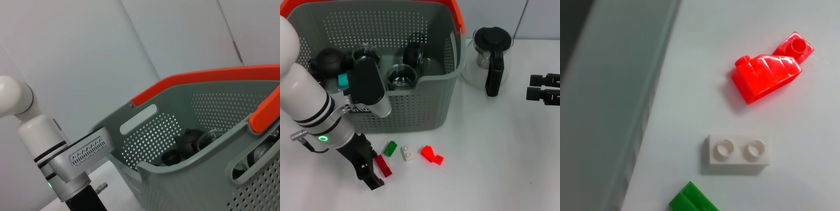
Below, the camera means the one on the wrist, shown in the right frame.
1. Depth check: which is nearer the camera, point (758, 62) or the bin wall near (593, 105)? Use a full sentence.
Of point (758, 62) and the bin wall near (593, 105), nearest the camera position is the bin wall near (593, 105).
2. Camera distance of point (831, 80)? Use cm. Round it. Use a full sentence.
From the viewpoint of this photo, point (831, 80) is 23 cm away.
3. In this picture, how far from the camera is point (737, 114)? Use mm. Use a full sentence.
Measured from the camera, point (737, 114) is 219 mm away.
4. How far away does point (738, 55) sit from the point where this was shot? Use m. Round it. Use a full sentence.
The z-distance from the camera to point (738, 55) is 0.23 m.
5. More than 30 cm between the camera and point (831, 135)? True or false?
false
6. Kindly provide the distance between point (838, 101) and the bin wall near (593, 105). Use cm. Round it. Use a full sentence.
The distance from point (838, 101) to the bin wall near (593, 105) is 20 cm.
